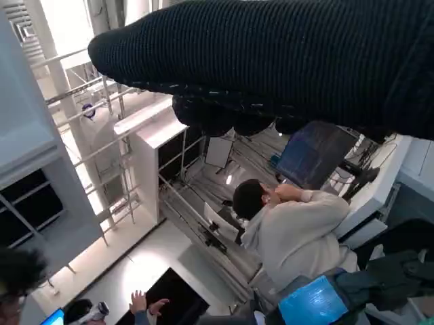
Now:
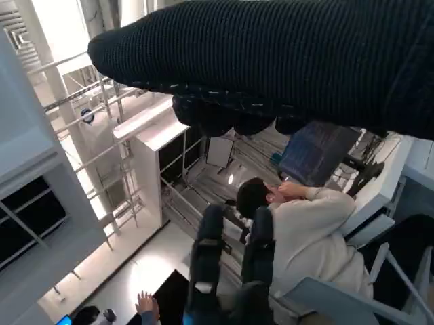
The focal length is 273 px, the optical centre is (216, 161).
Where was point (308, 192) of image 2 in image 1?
[304, 194]
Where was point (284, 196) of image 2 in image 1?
[280, 197]
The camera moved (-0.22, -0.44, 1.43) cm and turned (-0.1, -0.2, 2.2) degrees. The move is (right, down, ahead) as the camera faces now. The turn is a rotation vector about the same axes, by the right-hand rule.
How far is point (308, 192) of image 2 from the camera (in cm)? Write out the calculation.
Same point in image 1: (304, 194)
Lens distortion: small
Corrected for the turn = (304, 194) rotated by (0.1, 0.2, -2.2) degrees = (306, 190)
Disparity in x = 306 - 308 = -2 px, too small to triangulate
Depth: about 106.9 cm
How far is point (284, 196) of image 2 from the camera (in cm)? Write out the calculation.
Same point in image 1: (280, 197)
Lens distortion: small
Corrected for the turn = (280, 197) rotated by (0.1, 0.2, -2.2) degrees = (282, 194)
Disparity in x = 282 - 284 = -2 px, too small to triangulate
Depth: about 112.0 cm
